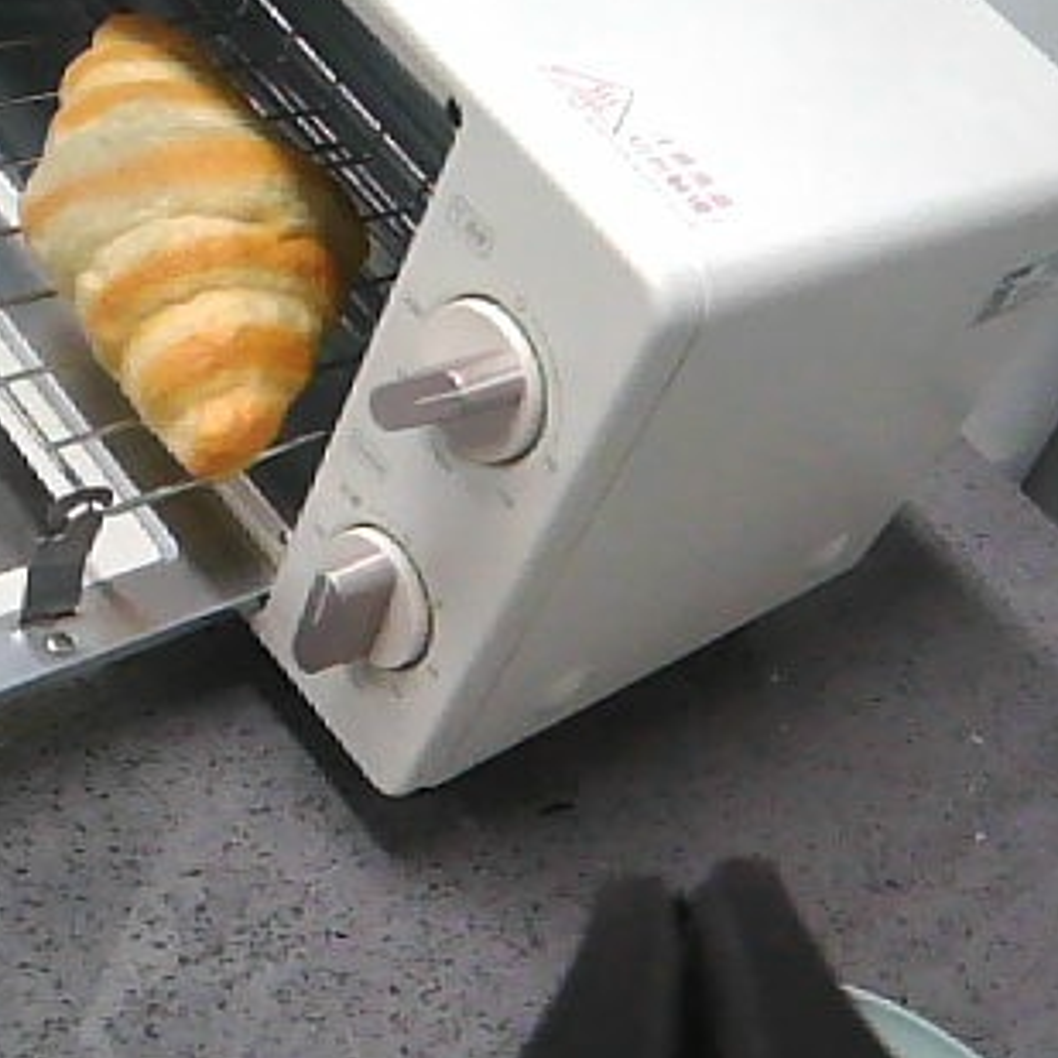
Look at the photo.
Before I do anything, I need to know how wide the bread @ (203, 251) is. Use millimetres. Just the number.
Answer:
94
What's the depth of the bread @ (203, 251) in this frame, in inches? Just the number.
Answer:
15.9
